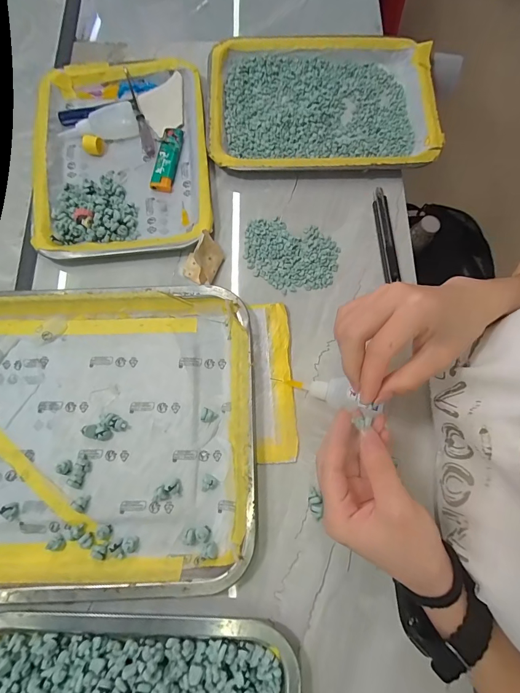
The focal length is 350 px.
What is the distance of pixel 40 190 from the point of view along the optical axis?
39.9cm

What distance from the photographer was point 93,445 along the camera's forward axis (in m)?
0.323

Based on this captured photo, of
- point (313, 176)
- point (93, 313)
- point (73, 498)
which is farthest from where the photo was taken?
point (313, 176)

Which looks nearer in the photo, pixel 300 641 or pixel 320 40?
pixel 300 641

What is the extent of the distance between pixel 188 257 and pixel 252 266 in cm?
7.0

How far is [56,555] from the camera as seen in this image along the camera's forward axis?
0.996ft

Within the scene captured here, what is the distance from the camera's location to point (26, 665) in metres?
0.274

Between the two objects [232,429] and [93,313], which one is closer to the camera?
[232,429]

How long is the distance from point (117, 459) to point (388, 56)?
0.584 m

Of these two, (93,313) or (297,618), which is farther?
(93,313)

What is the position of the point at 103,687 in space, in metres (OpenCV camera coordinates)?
(-0.113, 0.245, 0.252)

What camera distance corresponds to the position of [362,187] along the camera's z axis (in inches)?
16.08

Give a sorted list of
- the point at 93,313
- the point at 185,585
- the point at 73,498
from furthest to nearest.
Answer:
the point at 93,313 → the point at 73,498 → the point at 185,585

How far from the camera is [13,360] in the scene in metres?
0.348

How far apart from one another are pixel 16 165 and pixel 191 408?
1.234 ft

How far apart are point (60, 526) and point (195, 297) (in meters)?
0.241

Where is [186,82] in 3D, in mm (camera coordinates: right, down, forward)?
(-92, -331, 437)

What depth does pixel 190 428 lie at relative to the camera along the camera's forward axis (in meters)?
0.326

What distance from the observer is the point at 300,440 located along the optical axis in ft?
1.080

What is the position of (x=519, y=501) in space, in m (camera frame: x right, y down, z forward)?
(0.153, 0.091, 0.206)

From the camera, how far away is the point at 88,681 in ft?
0.836

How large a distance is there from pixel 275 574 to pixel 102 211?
1.315 ft

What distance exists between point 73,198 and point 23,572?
37.3 cm
